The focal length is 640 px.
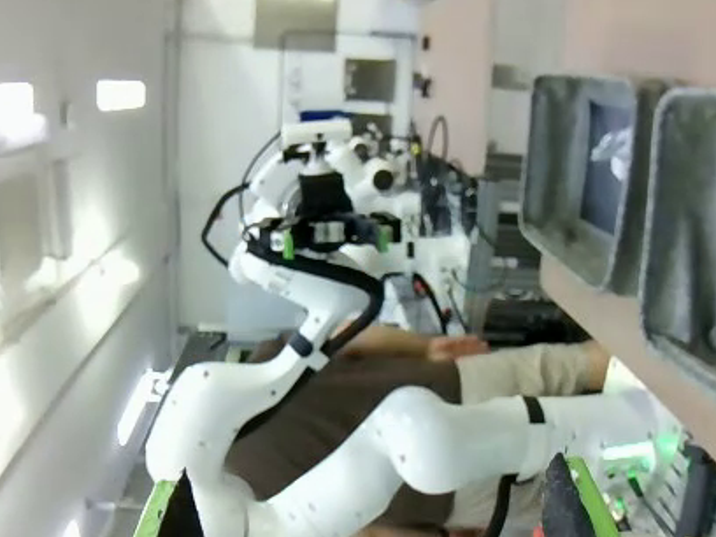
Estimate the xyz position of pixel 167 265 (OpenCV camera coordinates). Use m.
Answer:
(-1.711, -0.037, 5.626)

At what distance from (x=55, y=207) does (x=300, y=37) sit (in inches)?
135.98

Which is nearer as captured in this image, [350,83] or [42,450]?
[42,450]

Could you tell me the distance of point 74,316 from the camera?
11.219ft

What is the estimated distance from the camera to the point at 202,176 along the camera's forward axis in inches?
234.01

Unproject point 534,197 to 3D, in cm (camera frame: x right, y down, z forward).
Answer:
(24.3, -10.0, 86.5)

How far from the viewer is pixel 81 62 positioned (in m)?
3.480

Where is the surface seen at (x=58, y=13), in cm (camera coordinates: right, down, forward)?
(-161.5, -142.9, 307.5)

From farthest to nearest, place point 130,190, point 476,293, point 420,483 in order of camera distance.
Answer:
1. point 130,190
2. point 476,293
3. point 420,483

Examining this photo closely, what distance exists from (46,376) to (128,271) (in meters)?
1.586

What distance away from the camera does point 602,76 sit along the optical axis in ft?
2.031

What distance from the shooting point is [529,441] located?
838mm

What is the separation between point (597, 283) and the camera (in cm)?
64.3

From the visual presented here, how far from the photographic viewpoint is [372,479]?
0.809 metres

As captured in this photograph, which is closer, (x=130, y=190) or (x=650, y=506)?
(x=650, y=506)

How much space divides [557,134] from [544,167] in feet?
0.163

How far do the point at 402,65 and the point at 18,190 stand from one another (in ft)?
13.705

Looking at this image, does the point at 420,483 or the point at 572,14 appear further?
the point at 572,14

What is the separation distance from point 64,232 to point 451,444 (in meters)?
3.004

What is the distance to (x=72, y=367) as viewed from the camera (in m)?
3.352

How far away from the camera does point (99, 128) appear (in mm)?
3830

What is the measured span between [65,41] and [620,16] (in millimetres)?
3308

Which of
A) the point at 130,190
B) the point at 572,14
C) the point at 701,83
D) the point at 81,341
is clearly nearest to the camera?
the point at 701,83
